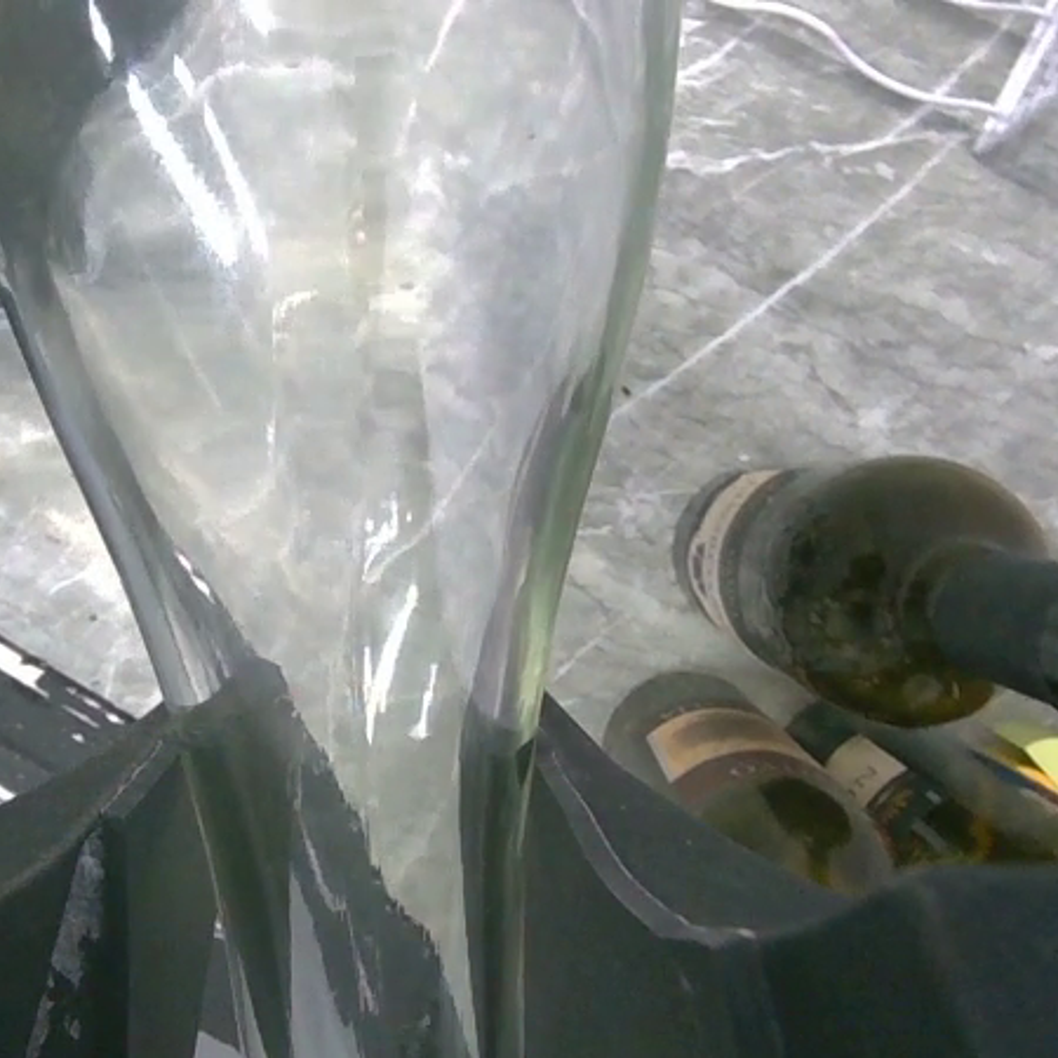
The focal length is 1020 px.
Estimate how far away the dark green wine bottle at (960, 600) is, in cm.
26.2
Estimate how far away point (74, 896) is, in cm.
8.0
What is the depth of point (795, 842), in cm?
28.5
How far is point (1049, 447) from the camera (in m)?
0.443
